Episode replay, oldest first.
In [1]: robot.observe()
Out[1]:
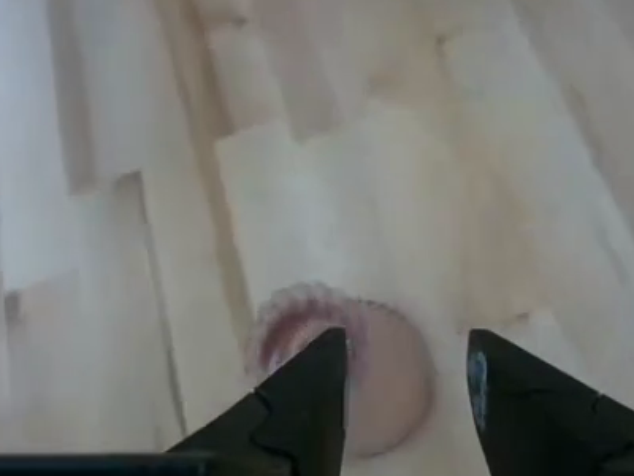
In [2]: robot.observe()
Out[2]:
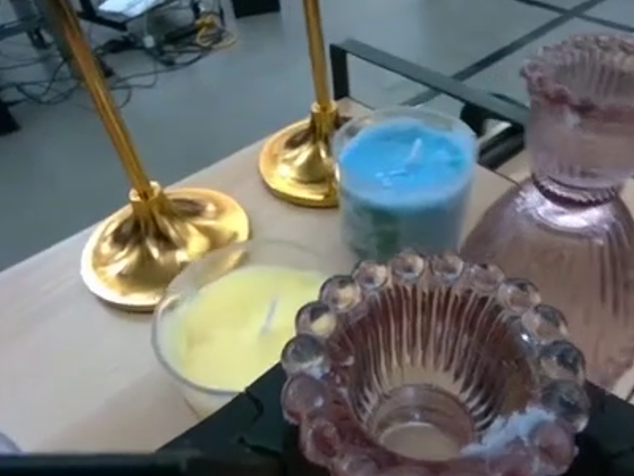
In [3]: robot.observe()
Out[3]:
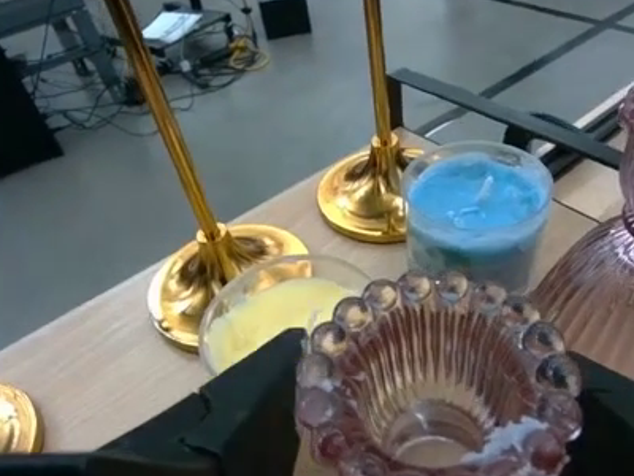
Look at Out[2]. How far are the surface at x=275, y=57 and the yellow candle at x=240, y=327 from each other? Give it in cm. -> 268.2 cm.
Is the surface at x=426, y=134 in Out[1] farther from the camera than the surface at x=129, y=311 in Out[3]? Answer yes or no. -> Yes.
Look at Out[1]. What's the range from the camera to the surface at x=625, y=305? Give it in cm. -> 20.9 cm.
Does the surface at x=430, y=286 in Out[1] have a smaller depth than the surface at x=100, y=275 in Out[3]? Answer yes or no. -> Yes.
